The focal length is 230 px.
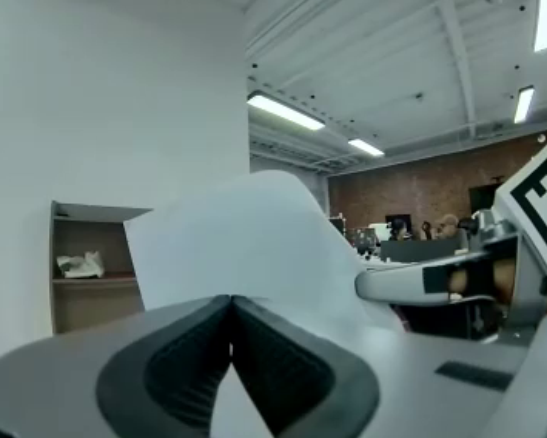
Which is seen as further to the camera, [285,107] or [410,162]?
[410,162]

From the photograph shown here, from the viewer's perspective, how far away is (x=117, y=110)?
805 millimetres

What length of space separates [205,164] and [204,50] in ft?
2.430

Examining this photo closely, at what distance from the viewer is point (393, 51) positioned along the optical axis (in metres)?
1.952

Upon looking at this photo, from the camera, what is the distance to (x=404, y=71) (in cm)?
227.8

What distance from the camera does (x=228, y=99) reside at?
1.257 metres

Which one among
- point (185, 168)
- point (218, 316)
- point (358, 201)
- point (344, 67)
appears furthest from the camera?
point (358, 201)

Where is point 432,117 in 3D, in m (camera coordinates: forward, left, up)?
(3.442, -2.750, 1.592)

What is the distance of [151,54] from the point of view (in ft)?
2.959

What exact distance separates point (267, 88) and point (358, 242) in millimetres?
2287

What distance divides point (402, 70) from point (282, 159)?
9.098ft

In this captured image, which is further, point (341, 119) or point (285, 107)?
point (341, 119)

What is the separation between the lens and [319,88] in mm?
2628

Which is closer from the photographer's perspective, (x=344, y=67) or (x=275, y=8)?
(x=275, y=8)

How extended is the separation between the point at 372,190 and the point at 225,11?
4.912 metres

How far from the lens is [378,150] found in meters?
4.165

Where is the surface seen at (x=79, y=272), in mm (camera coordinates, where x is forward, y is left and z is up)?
(626, 644, -206)

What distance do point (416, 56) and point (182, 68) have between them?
244.9 cm

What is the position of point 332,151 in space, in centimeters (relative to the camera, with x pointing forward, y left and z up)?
(475.1, -125.1, 137.3)

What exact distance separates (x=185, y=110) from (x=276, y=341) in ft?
4.012

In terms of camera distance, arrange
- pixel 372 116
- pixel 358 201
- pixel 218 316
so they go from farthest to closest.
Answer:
pixel 358 201, pixel 372 116, pixel 218 316

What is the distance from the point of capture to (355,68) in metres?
2.248

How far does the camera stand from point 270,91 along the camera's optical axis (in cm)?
263.8
